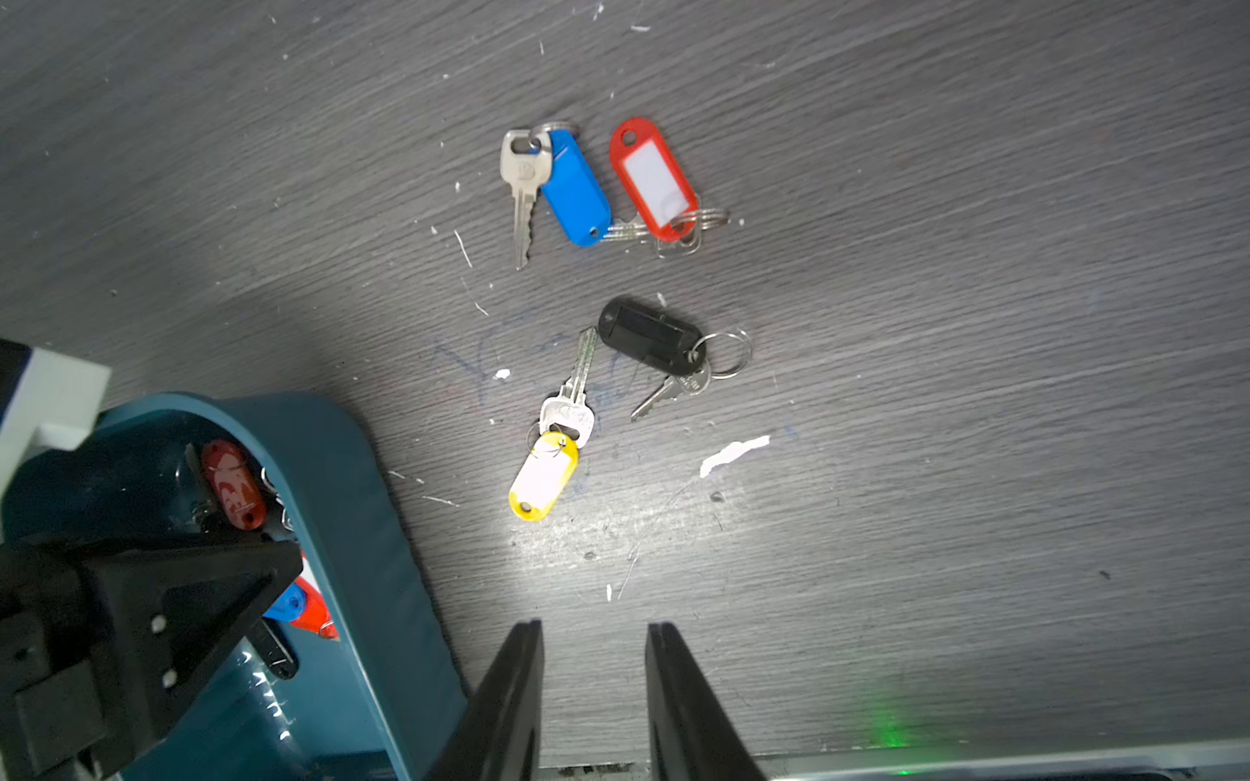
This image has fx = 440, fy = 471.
Q1. After a quarter turn clockwise of the image, which of the yellow tag at 549,465 or the black-tagged key at 640,332 lies closer to the left edge?
A1. the yellow tag

Q2. If this image were a map with north pointing up, which of the red-tagged key at 661,193 or the black-tagged key at 640,332 would lie further north?
A2. the red-tagged key

Q3. To drag a selection box from the center of the red-tagged key at 661,193 to the center of the yellow tag at 549,465 in top-origin pixel coordinates, would the y displacement be positive or negative?
A3. positive

